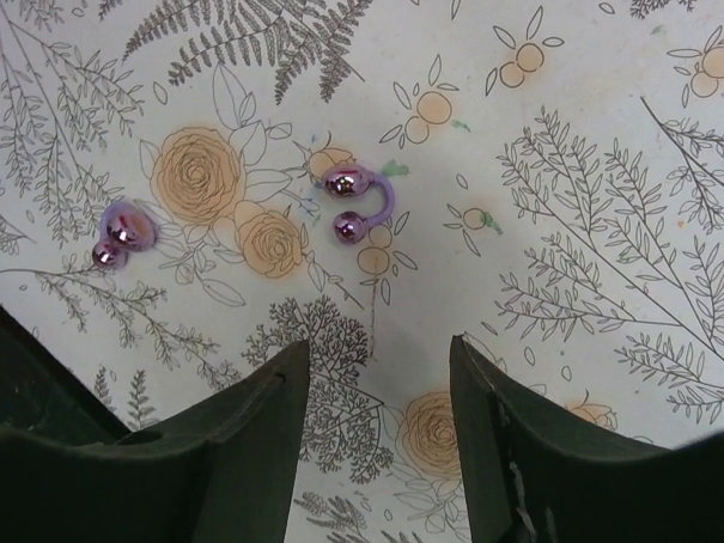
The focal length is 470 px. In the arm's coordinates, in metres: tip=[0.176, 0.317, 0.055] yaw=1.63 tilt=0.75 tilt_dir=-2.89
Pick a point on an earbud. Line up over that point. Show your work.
Earbud: pixel (344, 180)
Going straight down, the gripper lands at: (397, 326)
Error right in the picture ≈ -0.018 m
Error up in the picture ≈ 0.056 m
Picture right, in the arm's axes = (cos(yaw), sin(yaw)) = (cos(1.63), sin(1.63)) = (-0.059, 0.998)
Picture up, in the arm's axes = (-sin(yaw), cos(yaw)) = (-0.998, -0.059)
Move = error right × picture right + error up × picture up = -0.018 × (-0.059, 0.998) + 0.056 × (-0.998, -0.059) = (-0.055, -0.021) m
Goal = tip + move = (0.176, 0.317) + (-0.055, -0.021) = (0.121, 0.296) m
Distance to move = √((-0.055)² + (-0.021)²) = 0.059 m
Already lined up (within 0.02 m)? 0.059 ≥ 0.02, so no
